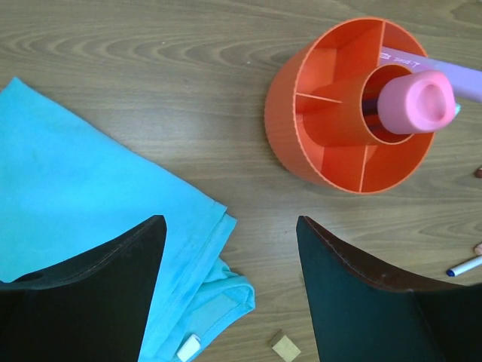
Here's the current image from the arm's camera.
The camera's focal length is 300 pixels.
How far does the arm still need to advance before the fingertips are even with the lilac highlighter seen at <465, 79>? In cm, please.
13.9 centimeters.

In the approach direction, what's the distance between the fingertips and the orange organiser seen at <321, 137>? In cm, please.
14.9 centimeters.

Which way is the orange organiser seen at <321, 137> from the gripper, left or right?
Right.

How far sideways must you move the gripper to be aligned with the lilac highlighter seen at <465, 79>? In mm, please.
Right by 190 millimeters.

